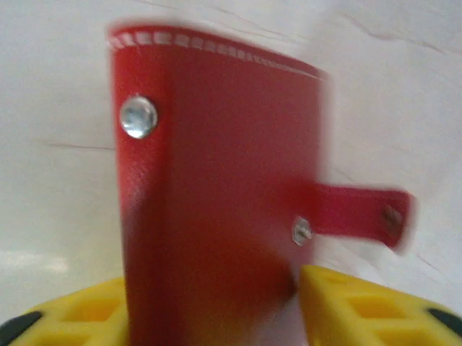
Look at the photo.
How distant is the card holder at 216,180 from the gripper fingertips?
The gap is 4.5 cm.
